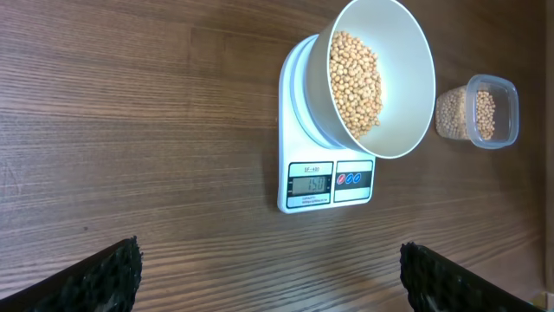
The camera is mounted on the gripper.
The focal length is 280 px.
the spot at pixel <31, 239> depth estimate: 226 millimetres
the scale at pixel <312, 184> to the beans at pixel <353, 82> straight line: 127 millimetres
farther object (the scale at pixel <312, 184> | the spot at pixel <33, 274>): the scale at pixel <312, 184>
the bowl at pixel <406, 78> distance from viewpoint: 347 millimetres
